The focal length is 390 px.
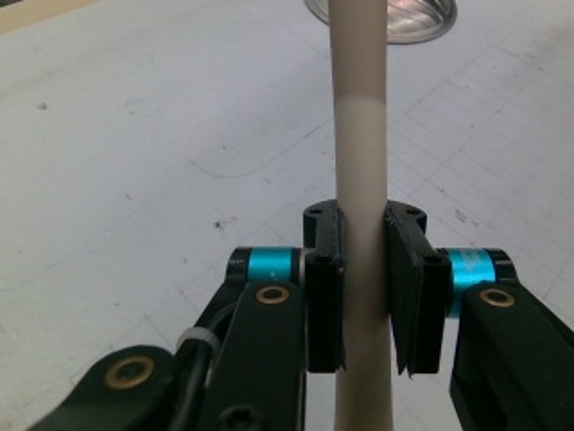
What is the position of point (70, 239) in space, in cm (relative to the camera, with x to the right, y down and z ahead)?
(-11.6, 1.3, 22.0)

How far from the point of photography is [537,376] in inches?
1.90

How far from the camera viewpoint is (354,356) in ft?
0.307

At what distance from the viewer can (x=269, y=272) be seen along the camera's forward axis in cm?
8.0

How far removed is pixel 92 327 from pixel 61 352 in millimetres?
16

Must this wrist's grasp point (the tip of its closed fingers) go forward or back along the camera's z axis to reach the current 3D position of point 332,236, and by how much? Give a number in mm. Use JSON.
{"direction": "back", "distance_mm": 29}

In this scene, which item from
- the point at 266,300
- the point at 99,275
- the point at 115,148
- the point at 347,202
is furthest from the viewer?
the point at 115,148

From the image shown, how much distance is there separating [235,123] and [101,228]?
0.354ft

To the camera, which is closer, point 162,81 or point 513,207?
point 513,207

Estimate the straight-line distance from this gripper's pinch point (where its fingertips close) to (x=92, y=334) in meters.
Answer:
0.146

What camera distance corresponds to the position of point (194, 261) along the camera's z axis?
0.702ft

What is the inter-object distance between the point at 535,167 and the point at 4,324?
1.057ft

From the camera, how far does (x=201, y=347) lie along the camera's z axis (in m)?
0.063

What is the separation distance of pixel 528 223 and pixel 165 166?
9.01 inches

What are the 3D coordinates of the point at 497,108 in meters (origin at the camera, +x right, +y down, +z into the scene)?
(0.163, -0.083, 0.286)

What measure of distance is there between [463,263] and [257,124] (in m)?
0.216

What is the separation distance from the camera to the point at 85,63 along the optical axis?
300 mm

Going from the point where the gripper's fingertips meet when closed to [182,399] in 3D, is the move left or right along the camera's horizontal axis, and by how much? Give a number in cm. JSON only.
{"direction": "left", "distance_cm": 3.5}

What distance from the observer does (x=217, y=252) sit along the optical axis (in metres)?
0.217

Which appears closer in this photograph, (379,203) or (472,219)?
(379,203)

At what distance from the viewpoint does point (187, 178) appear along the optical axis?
24.4cm

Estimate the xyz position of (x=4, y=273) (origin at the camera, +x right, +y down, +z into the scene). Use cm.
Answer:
(-14.2, 2.9, 20.9)

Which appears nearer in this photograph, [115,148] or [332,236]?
[332,236]

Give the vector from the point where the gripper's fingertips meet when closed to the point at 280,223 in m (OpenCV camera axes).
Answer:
(-0.023, -0.003, 0.115)

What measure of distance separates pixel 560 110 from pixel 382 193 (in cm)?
28.3

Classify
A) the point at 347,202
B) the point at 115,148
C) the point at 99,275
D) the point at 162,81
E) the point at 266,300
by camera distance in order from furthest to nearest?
the point at 162,81, the point at 115,148, the point at 99,275, the point at 347,202, the point at 266,300

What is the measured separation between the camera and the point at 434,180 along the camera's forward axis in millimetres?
247
